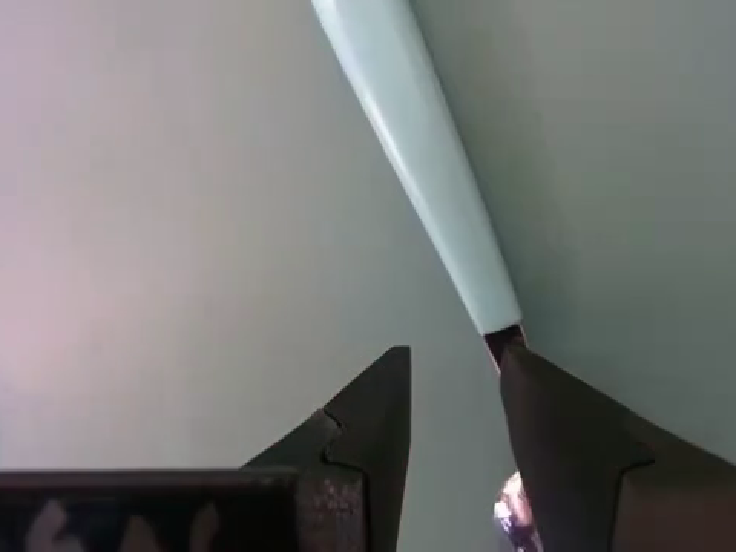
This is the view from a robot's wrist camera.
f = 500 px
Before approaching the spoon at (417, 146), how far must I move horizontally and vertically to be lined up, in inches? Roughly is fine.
Left: 0 in / up: 2 in
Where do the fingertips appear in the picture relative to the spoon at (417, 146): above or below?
Below
